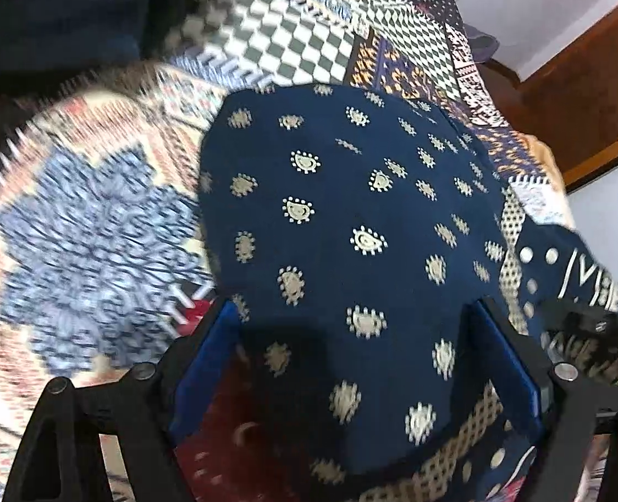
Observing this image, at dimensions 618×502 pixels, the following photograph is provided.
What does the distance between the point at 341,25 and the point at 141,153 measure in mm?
254

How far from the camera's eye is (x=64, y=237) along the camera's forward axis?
153mm

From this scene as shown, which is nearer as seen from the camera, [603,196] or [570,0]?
[603,196]

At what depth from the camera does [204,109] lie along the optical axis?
219 millimetres

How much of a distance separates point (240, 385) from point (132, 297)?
0.072 m

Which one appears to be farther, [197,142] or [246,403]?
[197,142]

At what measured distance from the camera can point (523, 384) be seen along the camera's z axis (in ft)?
0.228

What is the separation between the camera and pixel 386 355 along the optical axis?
106mm

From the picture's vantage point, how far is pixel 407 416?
0.099 metres

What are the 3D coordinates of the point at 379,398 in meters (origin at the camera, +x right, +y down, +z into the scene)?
(0.021, 0.048, 0.101)

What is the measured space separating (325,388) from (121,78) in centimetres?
24.2

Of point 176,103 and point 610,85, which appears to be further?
point 610,85

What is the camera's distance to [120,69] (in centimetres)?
20.0

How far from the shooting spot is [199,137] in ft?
0.691

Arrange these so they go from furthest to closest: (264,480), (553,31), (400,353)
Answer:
(553,31), (264,480), (400,353)

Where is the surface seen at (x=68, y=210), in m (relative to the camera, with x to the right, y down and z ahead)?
(-0.140, -0.018, 0.159)

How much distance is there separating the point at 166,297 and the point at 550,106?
6.960 feet

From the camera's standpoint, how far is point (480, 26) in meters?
1.390

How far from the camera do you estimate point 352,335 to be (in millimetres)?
109

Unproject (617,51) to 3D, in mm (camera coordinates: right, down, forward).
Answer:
(1593, -1013, 977)

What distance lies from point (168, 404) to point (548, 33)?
235.6cm

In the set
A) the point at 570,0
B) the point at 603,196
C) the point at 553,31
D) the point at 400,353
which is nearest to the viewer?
the point at 400,353

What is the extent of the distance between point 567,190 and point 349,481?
1.321m
